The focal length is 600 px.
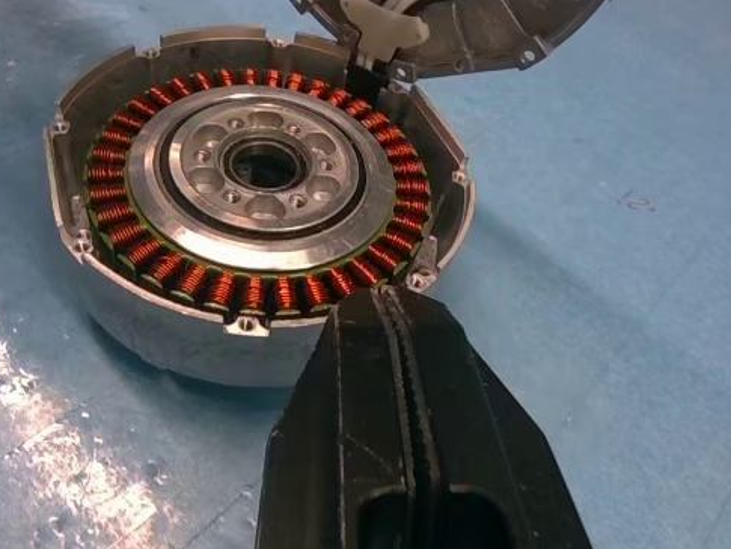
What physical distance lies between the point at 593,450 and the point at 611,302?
0.05 m

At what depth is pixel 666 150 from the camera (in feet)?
0.72

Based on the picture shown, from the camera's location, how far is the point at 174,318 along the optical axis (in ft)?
0.36

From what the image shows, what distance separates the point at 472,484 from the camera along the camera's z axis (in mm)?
62

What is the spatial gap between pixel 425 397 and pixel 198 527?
0.07 m

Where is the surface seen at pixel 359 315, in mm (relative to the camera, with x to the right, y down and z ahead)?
(-1, 6, 87)

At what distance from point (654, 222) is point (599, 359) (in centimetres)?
6.1

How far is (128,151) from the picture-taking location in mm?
133

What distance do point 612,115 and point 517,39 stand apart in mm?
112

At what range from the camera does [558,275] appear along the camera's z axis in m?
0.17

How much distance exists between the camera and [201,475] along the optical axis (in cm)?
12.1

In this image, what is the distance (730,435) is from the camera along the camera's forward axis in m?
0.15

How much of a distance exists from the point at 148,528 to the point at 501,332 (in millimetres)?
94

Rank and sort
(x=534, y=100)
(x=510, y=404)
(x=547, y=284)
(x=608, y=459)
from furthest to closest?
(x=534, y=100), (x=547, y=284), (x=608, y=459), (x=510, y=404)

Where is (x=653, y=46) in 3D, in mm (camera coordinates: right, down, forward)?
(126, -100, 264)

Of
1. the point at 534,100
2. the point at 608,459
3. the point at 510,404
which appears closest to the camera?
the point at 510,404

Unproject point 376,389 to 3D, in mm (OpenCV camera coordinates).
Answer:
(1, 14, 73)

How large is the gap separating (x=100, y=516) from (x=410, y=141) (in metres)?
0.11

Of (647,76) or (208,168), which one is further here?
(647,76)

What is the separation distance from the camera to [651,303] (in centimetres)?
17.4

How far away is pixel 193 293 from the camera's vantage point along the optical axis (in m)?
0.12

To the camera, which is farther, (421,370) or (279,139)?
(279,139)

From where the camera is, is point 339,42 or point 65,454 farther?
point 339,42
